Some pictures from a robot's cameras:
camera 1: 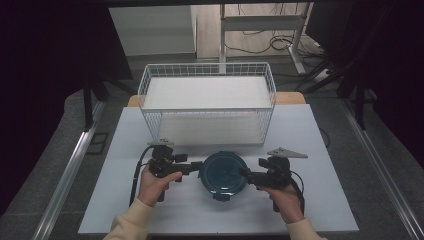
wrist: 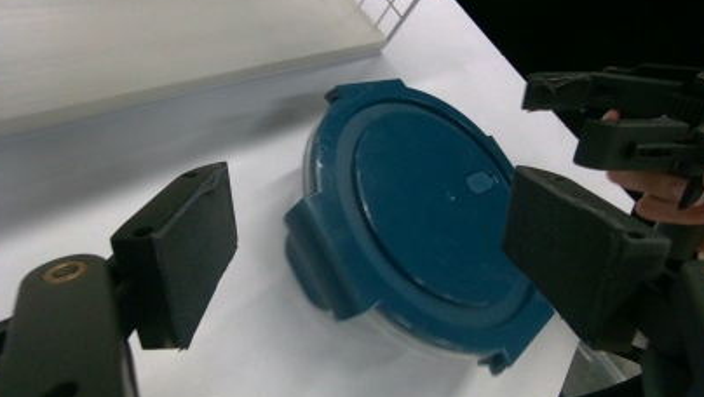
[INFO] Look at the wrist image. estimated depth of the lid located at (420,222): 17.3 centimetres.
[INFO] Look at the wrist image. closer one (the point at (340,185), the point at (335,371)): The point at (340,185).
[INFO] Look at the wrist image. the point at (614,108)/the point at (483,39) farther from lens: The point at (483,39).
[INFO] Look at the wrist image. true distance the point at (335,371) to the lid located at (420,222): 8.9 centimetres.
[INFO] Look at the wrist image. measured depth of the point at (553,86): 24.5 centimetres.
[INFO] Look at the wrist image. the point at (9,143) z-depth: 16.5 centimetres.
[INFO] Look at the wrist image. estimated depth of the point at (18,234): 15.2 centimetres.
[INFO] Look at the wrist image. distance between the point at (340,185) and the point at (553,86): 17.2 centimetres.
